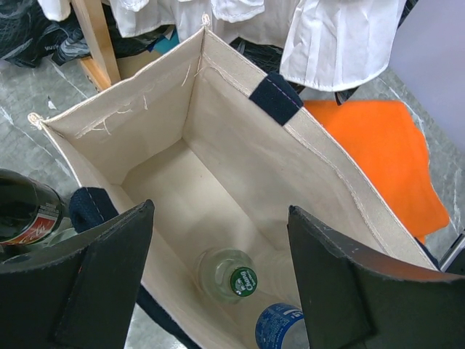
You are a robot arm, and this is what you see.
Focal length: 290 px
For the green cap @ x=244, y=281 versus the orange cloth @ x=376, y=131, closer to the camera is the green cap.
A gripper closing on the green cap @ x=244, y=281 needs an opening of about 2.5 centimetres.
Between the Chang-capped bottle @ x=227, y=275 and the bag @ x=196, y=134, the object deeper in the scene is the bag.
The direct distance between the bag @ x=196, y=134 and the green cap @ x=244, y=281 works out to 21.2 centimetres.
